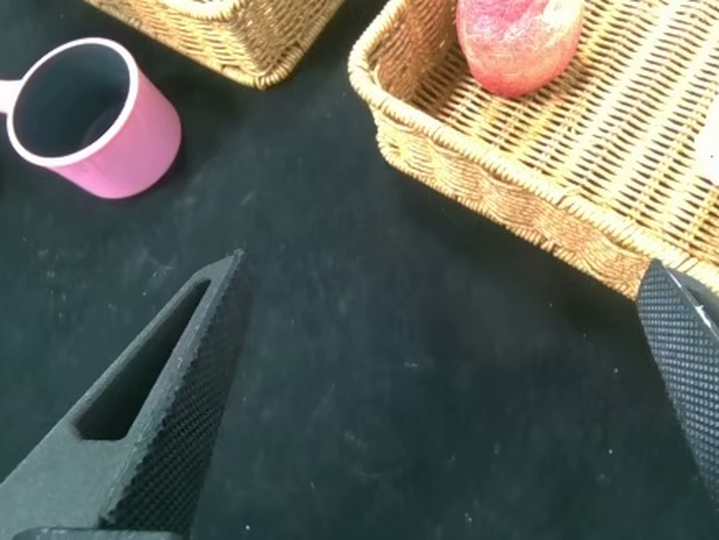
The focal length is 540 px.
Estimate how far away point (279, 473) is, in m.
0.288
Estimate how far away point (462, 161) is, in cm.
26.2
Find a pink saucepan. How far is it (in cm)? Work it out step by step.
Pixel: (92, 120)
Endpoints: (18, 153), (74, 42)
Apparent size = √((74 − 18)² + (153 − 42)²) = 124 px
True size ≈ 7.8 cm
Distance = focal length × true size ÷ apparent size = 540 × 7.8 ÷ 124 = 34.0 cm
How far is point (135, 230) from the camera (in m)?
0.347
